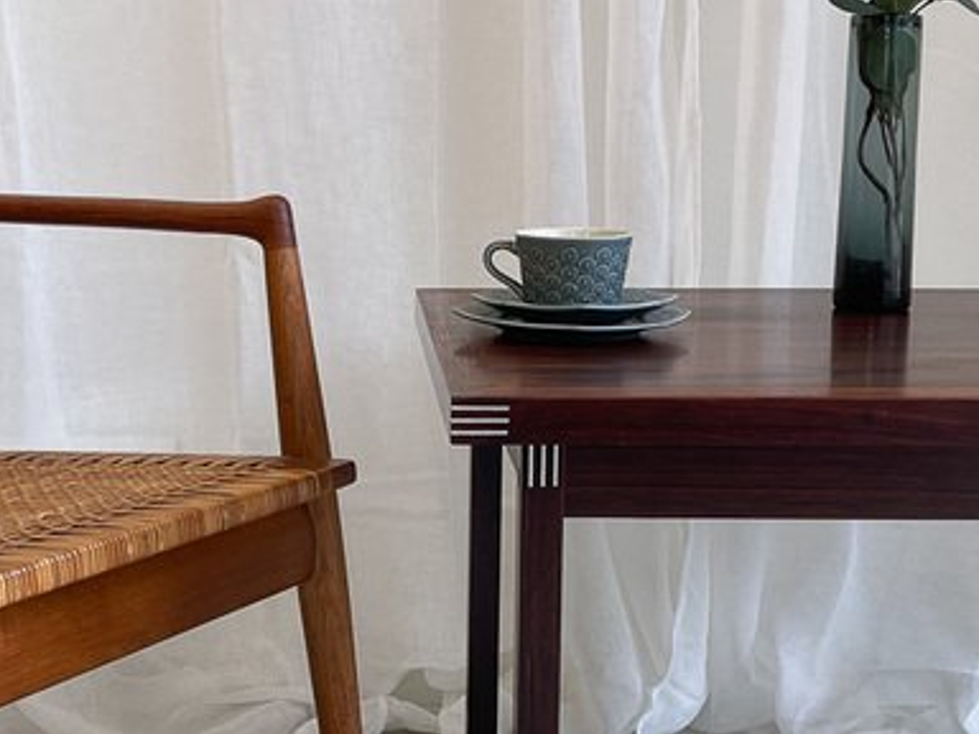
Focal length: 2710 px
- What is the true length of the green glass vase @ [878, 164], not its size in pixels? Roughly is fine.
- 0.2 m
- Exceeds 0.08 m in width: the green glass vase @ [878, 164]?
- no
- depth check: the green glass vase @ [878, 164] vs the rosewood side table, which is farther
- the green glass vase
